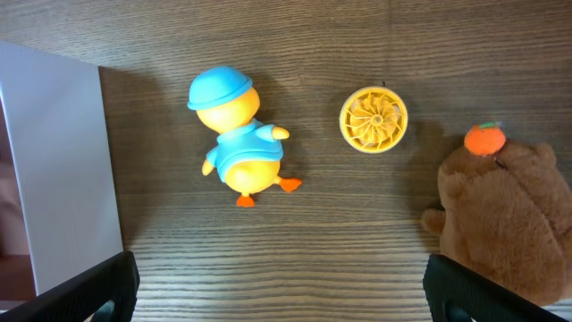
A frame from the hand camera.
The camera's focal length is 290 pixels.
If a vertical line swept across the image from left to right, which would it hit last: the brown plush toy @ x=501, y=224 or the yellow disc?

The brown plush toy.

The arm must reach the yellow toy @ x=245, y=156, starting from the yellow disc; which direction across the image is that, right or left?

Left.

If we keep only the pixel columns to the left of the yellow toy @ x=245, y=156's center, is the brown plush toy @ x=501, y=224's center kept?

No.

